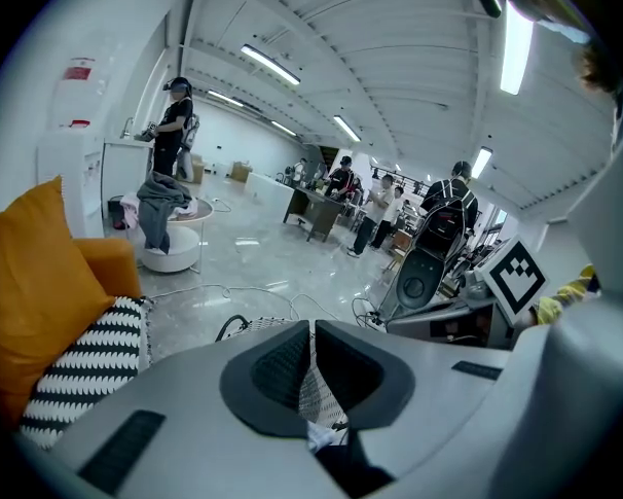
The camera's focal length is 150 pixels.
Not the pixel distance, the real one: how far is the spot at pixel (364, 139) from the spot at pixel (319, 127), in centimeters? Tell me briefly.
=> Close to 156 cm.
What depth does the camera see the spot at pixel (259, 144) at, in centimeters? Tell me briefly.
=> The spot at pixel (259, 144) sits about 460 cm away.
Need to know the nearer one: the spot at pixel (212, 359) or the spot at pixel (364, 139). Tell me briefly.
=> The spot at pixel (212, 359).
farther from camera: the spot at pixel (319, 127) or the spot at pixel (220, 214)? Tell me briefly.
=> I think the spot at pixel (319, 127).
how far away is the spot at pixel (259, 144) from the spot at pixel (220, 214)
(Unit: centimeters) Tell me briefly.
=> About 409 cm, straight-line.
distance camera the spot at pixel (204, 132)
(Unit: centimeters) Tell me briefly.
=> Around 375 cm.
